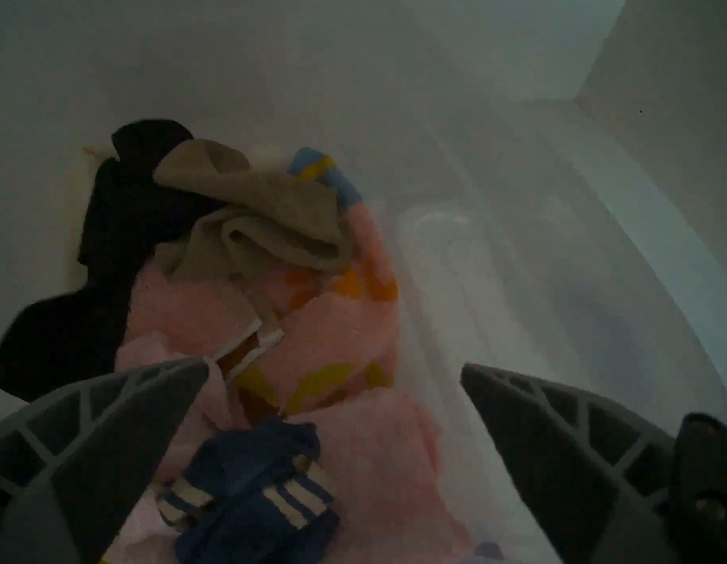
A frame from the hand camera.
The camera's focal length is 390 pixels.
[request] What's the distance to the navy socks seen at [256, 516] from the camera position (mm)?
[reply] roughly 167 millimeters
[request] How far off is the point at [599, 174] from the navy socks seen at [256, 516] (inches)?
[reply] roughly 23.4 inches
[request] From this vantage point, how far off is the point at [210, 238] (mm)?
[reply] roughly 242 millimeters
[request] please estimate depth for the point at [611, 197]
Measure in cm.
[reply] roughly 51.0 centimeters
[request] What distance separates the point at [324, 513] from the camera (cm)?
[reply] roughly 18.8 centimeters
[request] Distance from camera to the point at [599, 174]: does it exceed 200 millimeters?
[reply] yep
